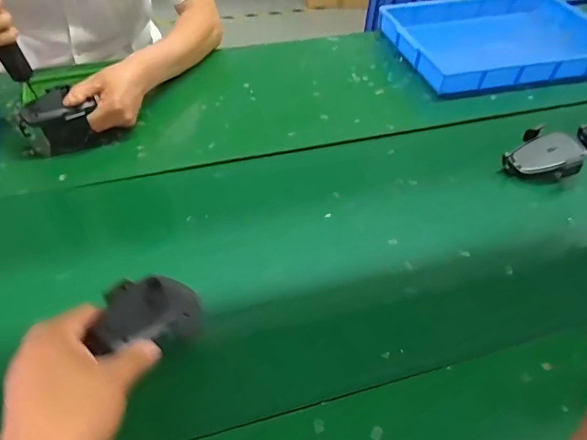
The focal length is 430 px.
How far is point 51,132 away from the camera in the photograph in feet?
2.10

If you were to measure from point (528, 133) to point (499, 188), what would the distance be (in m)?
0.10

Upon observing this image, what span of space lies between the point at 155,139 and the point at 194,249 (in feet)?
0.74

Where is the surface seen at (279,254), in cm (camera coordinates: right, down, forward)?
(-2.1, 5.0, 58.1)

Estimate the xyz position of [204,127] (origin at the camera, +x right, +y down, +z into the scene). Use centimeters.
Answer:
(-15.1, -15.0, 72.8)

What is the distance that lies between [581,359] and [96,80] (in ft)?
2.37

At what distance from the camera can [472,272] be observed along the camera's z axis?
82.7cm

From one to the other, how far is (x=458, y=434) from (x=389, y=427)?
6.6 cm

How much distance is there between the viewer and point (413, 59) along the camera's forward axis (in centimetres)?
86.6

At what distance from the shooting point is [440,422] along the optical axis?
39.8cm

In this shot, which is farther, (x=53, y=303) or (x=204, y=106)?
(x=204, y=106)

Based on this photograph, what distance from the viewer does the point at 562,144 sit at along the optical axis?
0.67 metres

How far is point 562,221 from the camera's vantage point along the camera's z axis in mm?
674

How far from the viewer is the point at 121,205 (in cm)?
60.2

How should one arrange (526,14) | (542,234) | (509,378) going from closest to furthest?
(509,378)
(542,234)
(526,14)

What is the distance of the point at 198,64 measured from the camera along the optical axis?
859mm

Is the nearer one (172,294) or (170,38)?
(172,294)

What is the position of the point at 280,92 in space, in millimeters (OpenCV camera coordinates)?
(-24, -228, 804)

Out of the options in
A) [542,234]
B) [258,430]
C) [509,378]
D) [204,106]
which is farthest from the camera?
[204,106]

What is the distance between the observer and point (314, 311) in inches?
22.23

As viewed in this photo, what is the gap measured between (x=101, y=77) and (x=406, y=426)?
0.63 metres

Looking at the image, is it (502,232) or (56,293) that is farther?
(502,232)

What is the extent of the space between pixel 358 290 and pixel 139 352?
300mm
